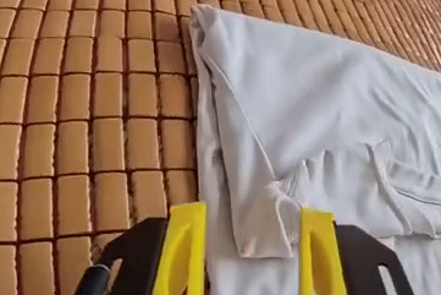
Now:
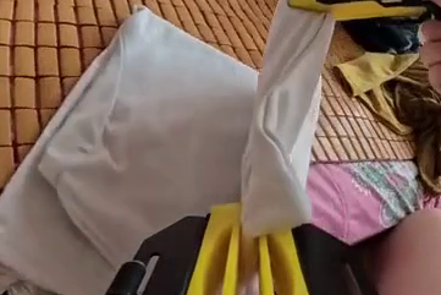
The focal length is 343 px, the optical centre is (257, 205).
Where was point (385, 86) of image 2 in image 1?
out of view
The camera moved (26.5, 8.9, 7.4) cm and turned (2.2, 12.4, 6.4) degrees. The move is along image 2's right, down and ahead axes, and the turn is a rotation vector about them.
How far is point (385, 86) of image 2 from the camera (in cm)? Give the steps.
Same point in image 1: out of view, so can't triangulate
Depth by eye ~ 68.0 cm
